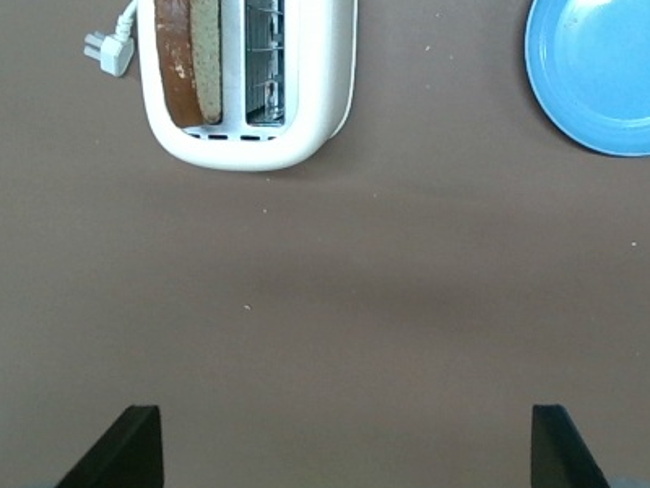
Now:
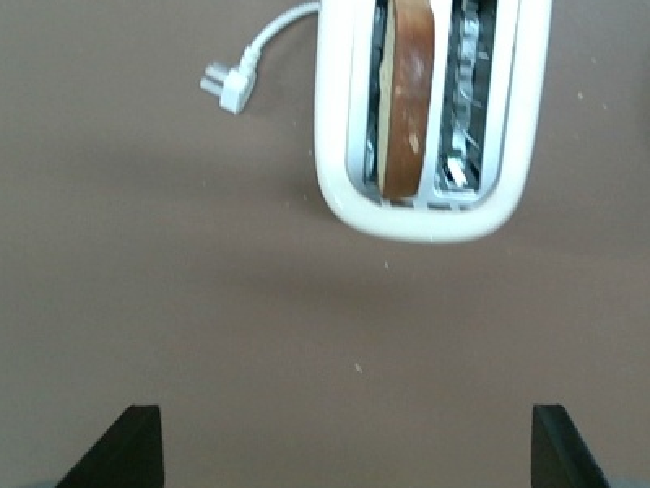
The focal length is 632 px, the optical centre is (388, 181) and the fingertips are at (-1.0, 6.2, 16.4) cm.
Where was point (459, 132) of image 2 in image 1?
[270, 75]
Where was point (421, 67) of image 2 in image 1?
[179, 5]
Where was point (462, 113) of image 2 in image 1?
[271, 58]
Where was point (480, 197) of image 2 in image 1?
[285, 128]
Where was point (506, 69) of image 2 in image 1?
[295, 14]
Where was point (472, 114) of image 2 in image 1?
[278, 58]
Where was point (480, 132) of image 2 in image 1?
[282, 72]
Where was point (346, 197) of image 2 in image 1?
[170, 133]
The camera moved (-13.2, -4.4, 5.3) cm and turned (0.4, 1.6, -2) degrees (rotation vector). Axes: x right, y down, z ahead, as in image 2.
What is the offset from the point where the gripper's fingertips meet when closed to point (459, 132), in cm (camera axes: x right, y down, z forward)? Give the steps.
Same point in image 1: (270, 75)
Lens distortion: small
Without the rotation = (270, 75) rotated by (-0.4, -1.6, 2) degrees = (256, 75)
Parallax in x = 256 - 459 = -203 px
Pixels from centre = 256 - 388 = -132 px
Depth = (focal length × move right - pixels from centre × move ahead) / parallax = (632 × (-13.2) - (-132) × 5.3) / (-203) = (-8342.4 - (-699.6)) / (-203) = -7642.8 / (-203) = 37.6 cm
Right of the camera = (x - centre x) × depth / focal length = (459 - 388) × 37.6 / 632 = 4.2 cm
Down from the camera = (y - centre y) × depth / focal length = (132 - 181) × 37.6 / 632 = -2.9 cm
Offset = (right, down, depth) - fingertips = (4.2, -2.9, 37.6) - (-1.0, 6.2, 16.4) = (5.2, -9.1, 21.2) cm
Between the fingers? no
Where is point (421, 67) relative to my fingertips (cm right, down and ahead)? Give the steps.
Same point in image 1: (179, 5)
Lens distortion: small
Without the rotation = (179, 5) rotated by (-0.4, -1.6, 2) degrees = (166, 1)
Parallax in x = 166 - 421 = -255 px
Pixels from centre = 166 - 388 = -222 px
Depth = (focal length × move right - pixels from centre × move ahead) / parallax = (632 × (-13.2) - (-222) × 5.3) / (-255) = (-8342.4 - (-1176.6)) / (-255) = -7165.8 / (-255) = 28.1 cm
Right of the camera = (x - centre x) × depth / focal length = (421 - 388) × 28.1 / 632 = 1.5 cm
Down from the camera = (y - centre y) × depth / focal length = (67 - 181) × 28.1 / 632 = -5.1 cm
Offset = (right, down, depth) - fingertips = (1.5, -5.1, 28.1) - (-1.0, 6.2, 16.4) = (2.5, -11.3, 11.7) cm
Between the fingers? no
